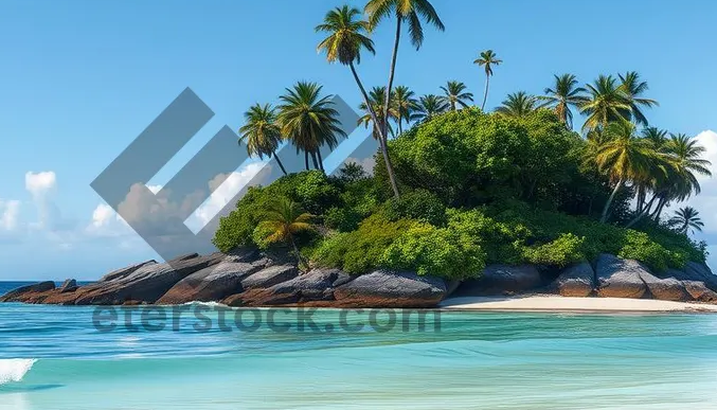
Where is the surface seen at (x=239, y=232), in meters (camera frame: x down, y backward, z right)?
(1.85, -51.90, -7.97)

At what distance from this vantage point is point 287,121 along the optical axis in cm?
5563

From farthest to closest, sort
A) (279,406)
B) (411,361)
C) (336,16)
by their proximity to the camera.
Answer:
(336,16) → (411,361) → (279,406)

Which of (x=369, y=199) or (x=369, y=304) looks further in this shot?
(x=369, y=199)

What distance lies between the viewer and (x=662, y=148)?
2433 inches

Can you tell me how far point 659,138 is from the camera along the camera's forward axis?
6160cm

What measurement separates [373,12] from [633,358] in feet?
107

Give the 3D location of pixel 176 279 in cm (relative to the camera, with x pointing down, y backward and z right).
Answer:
(513, -5305, -1259)

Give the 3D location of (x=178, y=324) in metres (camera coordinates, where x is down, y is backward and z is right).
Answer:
(5.16, -33.09, -7.76)

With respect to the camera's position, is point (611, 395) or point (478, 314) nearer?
point (611, 395)

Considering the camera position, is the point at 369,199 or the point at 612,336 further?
the point at 369,199

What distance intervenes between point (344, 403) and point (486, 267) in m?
37.2

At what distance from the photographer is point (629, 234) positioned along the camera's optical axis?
171 ft

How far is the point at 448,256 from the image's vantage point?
4456 centimetres

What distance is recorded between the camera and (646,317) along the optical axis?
37081mm

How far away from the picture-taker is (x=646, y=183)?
56772mm

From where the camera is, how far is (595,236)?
170 feet

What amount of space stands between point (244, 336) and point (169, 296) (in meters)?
26.4

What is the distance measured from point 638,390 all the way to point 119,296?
146ft

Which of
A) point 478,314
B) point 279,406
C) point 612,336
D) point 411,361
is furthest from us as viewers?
point 478,314

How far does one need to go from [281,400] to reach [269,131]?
157ft

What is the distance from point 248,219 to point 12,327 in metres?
22.3

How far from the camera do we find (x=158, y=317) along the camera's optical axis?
3954 centimetres
